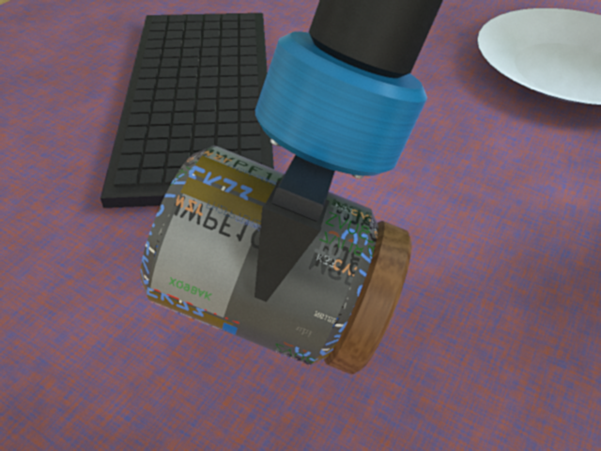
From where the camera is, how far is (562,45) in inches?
24.45

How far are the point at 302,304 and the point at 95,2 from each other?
61.1 centimetres

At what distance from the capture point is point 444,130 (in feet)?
1.690

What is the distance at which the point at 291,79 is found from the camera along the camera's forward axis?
196 millimetres

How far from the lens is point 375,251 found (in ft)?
0.747

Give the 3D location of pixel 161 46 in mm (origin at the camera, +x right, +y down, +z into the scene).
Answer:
(-140, -180, 582)

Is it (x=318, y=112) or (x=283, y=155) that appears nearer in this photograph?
(x=318, y=112)

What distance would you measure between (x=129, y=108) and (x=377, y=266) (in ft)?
1.174

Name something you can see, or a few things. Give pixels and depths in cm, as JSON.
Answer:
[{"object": "keyboard", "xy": [188, 101], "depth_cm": 51.1}]

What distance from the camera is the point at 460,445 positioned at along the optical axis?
0.310 metres

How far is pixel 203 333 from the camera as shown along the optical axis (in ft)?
1.178

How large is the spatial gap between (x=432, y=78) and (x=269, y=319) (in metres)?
0.425

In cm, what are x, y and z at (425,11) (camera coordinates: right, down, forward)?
(4.1, -7.0, 19.0)

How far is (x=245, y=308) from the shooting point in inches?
8.74

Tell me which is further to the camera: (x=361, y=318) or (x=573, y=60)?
(x=573, y=60)

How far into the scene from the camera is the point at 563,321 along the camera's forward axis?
0.369 metres

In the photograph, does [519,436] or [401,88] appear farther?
[519,436]

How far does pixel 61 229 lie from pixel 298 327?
267mm
